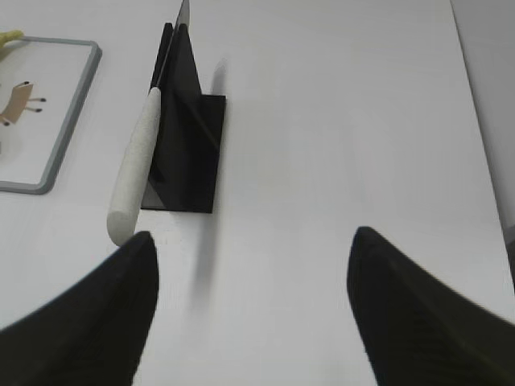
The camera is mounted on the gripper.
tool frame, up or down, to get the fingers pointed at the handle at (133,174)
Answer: down
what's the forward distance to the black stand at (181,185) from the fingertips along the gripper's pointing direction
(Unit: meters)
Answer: 0.274
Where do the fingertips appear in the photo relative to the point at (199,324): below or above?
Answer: above
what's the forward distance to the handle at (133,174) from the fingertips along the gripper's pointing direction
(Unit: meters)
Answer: 0.164
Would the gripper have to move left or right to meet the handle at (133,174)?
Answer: left
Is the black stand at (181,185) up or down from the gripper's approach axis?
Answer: down
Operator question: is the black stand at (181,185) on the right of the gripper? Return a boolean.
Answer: false
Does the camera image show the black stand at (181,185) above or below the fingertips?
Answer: above
